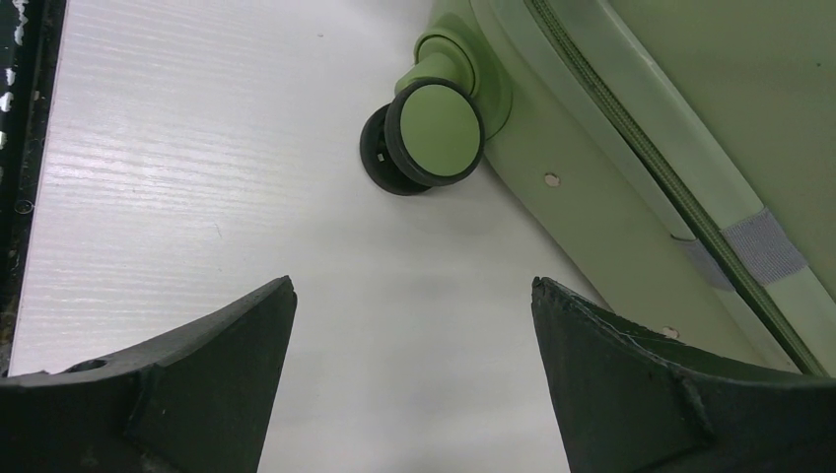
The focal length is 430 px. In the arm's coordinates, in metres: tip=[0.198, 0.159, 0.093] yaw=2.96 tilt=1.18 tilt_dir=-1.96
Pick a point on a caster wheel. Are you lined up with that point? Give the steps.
Caster wheel: at (425, 157)
Going straight down, the gripper lands at: (341, 305)
Error right in the image ≈ 0.024 m
Error up in the image ≈ 0.068 m
Image right, in the arm's axes = (cos(yaw), sin(yaw)) = (cos(2.96), sin(2.96)) = (-0.984, 0.181)
Image up, in the arm's axes = (-sin(yaw), cos(yaw)) = (-0.181, -0.984)
Move = error right × image right + error up × image up = 0.024 × (-0.984, 0.181) + 0.068 × (-0.181, -0.984) = (-0.036, -0.063) m
Target = tip + move = (0.198, 0.159) + (-0.036, -0.063) = (0.162, 0.096) m
Distance to move = √((-0.036)² + (-0.063)²) = 0.073 m
Lined up (within 0.02 m)? 0.073 ≥ 0.02, so no
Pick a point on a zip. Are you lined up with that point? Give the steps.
Zip: at (695, 216)
Going straight down, the gripper lands at: (341, 305)
Error right in the image ≈ 0.116 m
Error up in the image ≈ 0.032 m
Image right, in the arm's axes = (cos(yaw), sin(yaw)) = (cos(2.96), sin(2.96)) = (-0.984, 0.181)
Image up, in the arm's axes = (-sin(yaw), cos(yaw)) = (-0.181, -0.984)
Move = error right × image right + error up × image up = 0.116 × (-0.984, 0.181) + 0.032 × (-0.181, -0.984) = (-0.120, -0.010) m
Target = tip + move = (0.198, 0.159) + (-0.120, -0.010) = (0.078, 0.149) m
Distance to move = √((-0.120)² + (-0.010)²) = 0.120 m
Lined up (within 0.02 m)? 0.120 ≥ 0.02, so no
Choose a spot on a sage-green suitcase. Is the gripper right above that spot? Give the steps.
Sage-green suitcase: at (643, 108)
Going straight down, the gripper lands at: (341, 305)
Error right in the image ≈ 0.077 m
Error up in the image ≈ 0.066 m
Image right, in the arm's axes = (cos(yaw), sin(yaw)) = (cos(2.96), sin(2.96)) = (-0.984, 0.181)
Image up, in the arm's axes = (-sin(yaw), cos(yaw)) = (-0.181, -0.984)
Move = error right × image right + error up × image up = 0.077 × (-0.984, 0.181) + 0.066 × (-0.181, -0.984) = (-0.088, -0.051) m
Target = tip + move = (0.198, 0.159) + (-0.088, -0.051) = (0.110, 0.108) m
Distance to move = √((-0.088)² + (-0.051)²) = 0.102 m
Lined up (within 0.02 m)? 0.102 ≥ 0.02, so no
